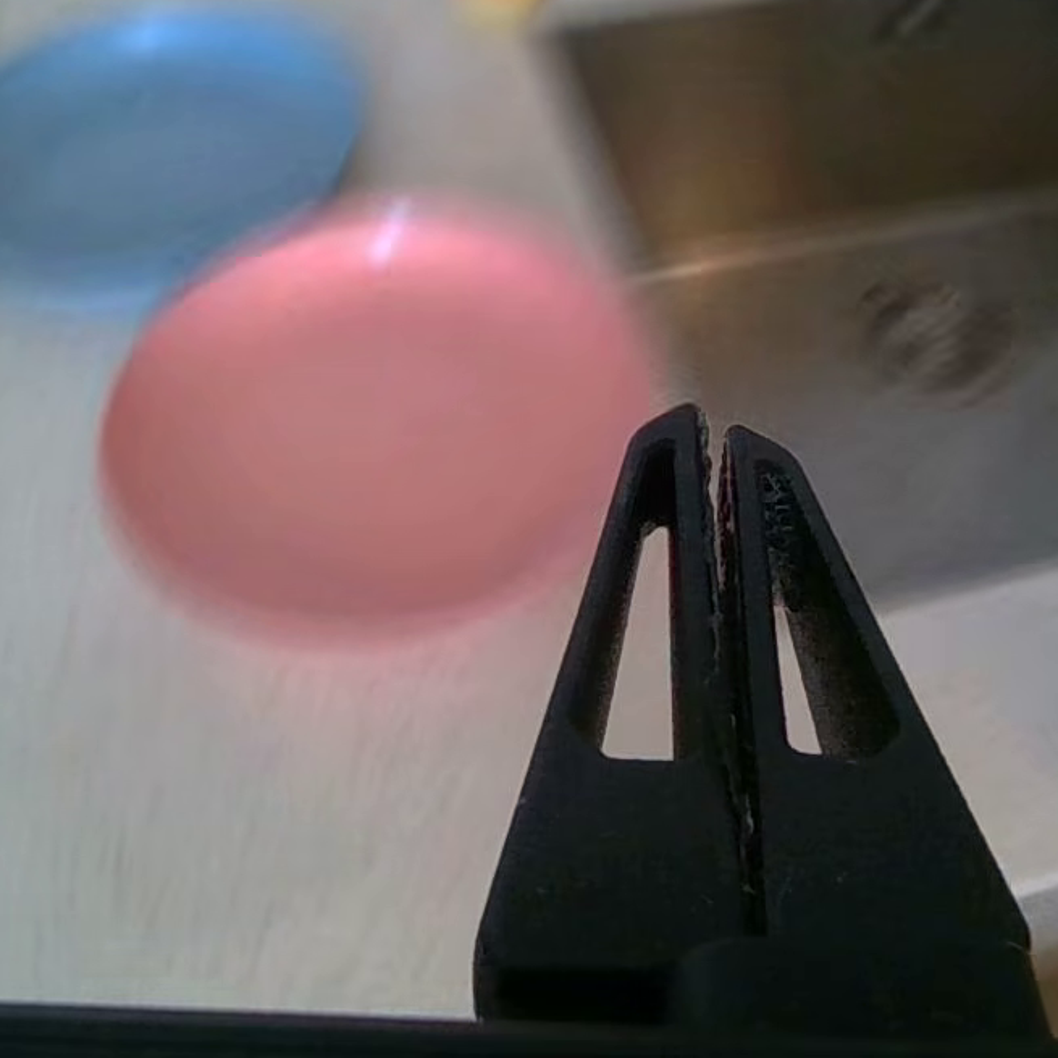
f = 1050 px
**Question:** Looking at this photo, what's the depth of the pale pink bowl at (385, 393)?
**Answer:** 43.2 centimetres

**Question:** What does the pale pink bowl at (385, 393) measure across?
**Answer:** 20.6 centimetres

